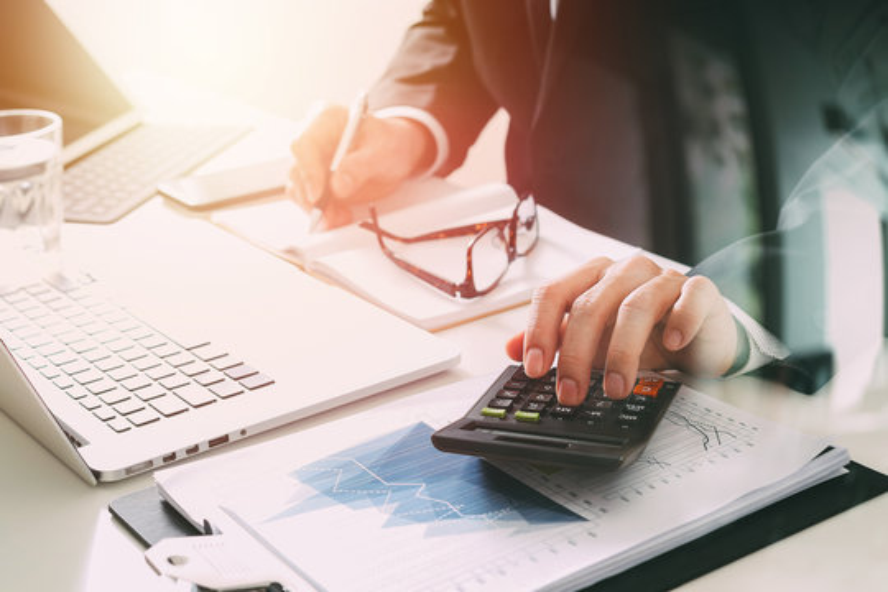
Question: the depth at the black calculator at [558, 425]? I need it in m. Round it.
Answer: I'd estimate 0.77 m.

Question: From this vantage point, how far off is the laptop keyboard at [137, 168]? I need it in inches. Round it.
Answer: Its depth is about 48 in.

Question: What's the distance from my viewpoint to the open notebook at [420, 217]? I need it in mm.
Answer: I'd estimate 1089 mm.

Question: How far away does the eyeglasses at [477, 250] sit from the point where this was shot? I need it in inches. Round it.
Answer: Estimated at 40 in.

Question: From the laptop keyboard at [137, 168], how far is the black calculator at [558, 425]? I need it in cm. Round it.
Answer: They're about 55 cm apart.

